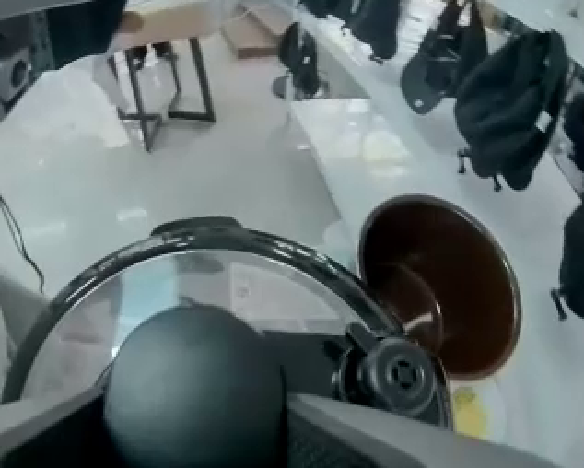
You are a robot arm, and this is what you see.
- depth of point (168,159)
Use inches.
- Looks like 55.9 inches.
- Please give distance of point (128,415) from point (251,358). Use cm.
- Around 5.0 centimeters.
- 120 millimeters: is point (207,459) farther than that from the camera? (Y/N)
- N
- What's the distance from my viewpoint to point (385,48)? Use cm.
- 71.6 centimeters.
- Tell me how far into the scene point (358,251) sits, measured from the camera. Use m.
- 0.302 meters, roughly.
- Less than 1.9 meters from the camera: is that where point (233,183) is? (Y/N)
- Y
